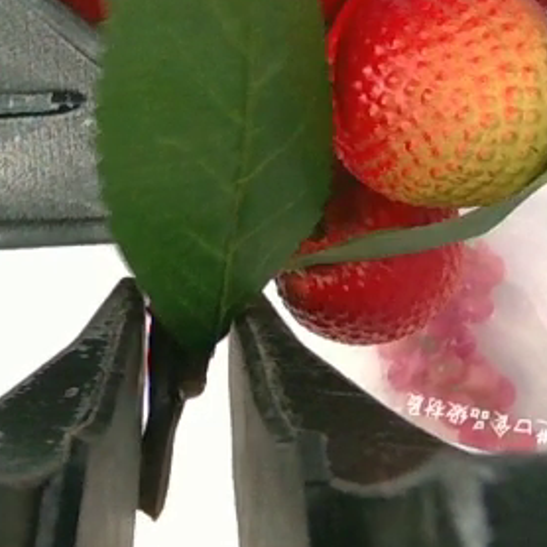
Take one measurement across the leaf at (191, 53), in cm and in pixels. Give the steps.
True size ≈ 2.9 cm
Endpoints: (104, 56), (323, 50)
Size in pixels = √((323 - 104)² + (56 - 50)²) = 219 px
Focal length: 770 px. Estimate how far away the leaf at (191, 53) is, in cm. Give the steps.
Depth = focal length × true size / size in pixels = 770 × 2.9 / 219 = 10.2 cm
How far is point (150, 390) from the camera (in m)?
0.124
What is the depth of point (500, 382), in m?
0.409
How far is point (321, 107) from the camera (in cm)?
10.8
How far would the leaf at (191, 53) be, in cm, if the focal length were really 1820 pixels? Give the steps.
Depth = focal length × true size / size in pixels = 1820 × 2.9 / 219 = 24.1 cm
